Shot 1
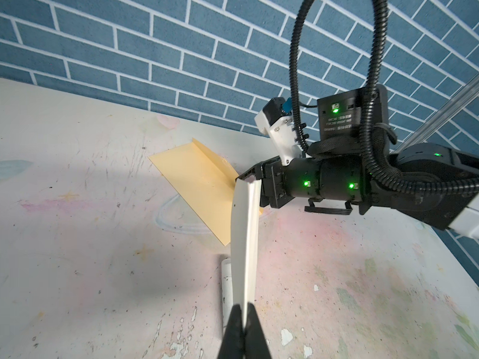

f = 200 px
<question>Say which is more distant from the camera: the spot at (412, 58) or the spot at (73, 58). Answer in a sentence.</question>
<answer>Seen from the camera, of the spot at (412, 58) and the spot at (73, 58) the further one is the spot at (412, 58).</answer>
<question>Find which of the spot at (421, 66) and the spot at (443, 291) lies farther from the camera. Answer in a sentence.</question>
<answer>In this photo, of the spot at (421, 66) and the spot at (443, 291), the more distant one is the spot at (421, 66).</answer>
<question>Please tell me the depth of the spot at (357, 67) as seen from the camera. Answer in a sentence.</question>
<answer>The range from the camera to the spot at (357, 67) is 53.7 centimetres.</answer>
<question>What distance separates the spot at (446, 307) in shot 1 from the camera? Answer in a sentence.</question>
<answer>The spot at (446, 307) in shot 1 has a depth from the camera of 42.1 centimetres.</answer>
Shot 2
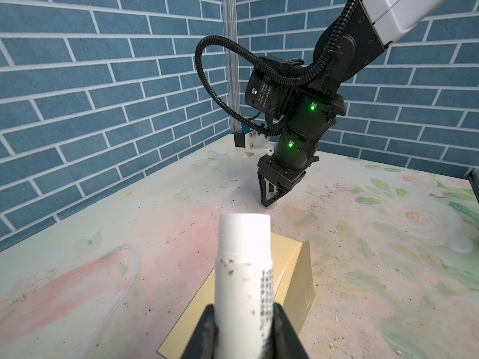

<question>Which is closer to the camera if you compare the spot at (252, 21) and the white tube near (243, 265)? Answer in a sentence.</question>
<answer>Of the spot at (252, 21) and the white tube near (243, 265), the lower depth value goes to the white tube near (243, 265).</answer>
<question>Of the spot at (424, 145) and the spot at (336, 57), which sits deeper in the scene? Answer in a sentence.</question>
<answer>Depth comparison of the spot at (424, 145) and the spot at (336, 57): the farther is the spot at (424, 145).</answer>
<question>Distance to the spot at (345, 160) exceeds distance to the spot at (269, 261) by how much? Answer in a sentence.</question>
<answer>The distance from the camera to the spot at (345, 160) exceeds that to the spot at (269, 261) by 50.5 centimetres.</answer>
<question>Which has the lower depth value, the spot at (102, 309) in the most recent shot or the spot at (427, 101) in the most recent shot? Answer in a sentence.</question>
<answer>Between the spot at (102, 309) in the most recent shot and the spot at (427, 101) in the most recent shot, the one closer to the camera is the spot at (102, 309) in the most recent shot.</answer>
